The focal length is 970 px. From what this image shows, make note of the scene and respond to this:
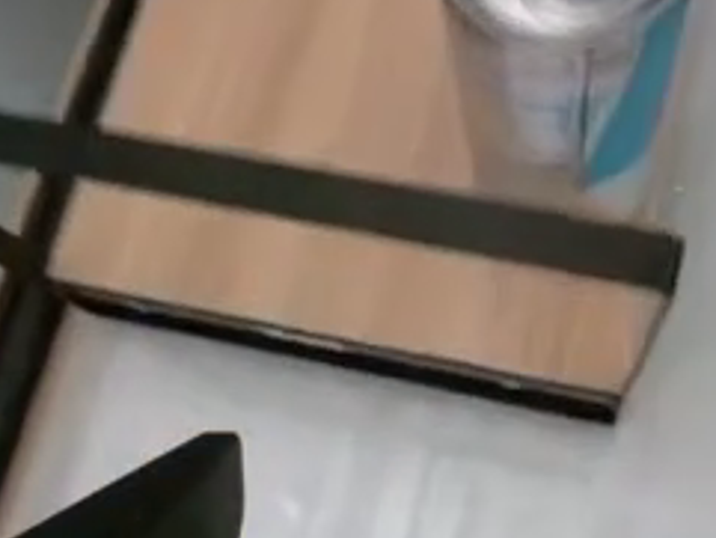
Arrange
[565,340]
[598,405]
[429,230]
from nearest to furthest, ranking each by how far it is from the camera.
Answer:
[429,230], [565,340], [598,405]

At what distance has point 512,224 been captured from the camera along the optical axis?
164 millimetres

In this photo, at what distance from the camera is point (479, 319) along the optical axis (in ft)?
0.973

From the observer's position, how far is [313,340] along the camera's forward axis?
0.315m

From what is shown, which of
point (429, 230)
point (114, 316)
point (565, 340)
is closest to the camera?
point (429, 230)

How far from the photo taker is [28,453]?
0.362 metres

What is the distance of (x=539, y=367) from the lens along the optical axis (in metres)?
0.288

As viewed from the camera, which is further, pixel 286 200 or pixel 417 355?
pixel 417 355

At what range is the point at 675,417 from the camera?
12.67 inches

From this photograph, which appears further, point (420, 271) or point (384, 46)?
point (384, 46)

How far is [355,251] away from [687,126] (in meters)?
0.140

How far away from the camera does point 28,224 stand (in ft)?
1.198

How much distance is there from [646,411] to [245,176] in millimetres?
201

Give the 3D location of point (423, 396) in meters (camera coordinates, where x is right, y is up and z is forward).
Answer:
(0.024, -0.046, 0.341)

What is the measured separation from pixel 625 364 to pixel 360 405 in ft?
0.333

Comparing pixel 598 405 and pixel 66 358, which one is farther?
pixel 66 358

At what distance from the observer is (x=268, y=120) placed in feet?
1.091

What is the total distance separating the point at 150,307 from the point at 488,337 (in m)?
0.117

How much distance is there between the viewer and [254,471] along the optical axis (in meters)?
0.344

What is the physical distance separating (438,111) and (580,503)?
0.462 feet

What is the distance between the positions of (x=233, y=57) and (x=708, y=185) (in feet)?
0.581

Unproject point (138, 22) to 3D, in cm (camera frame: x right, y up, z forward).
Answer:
(-7.8, 8.8, 35.5)

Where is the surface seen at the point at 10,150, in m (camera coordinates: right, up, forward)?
(-0.066, 0.022, 0.189)
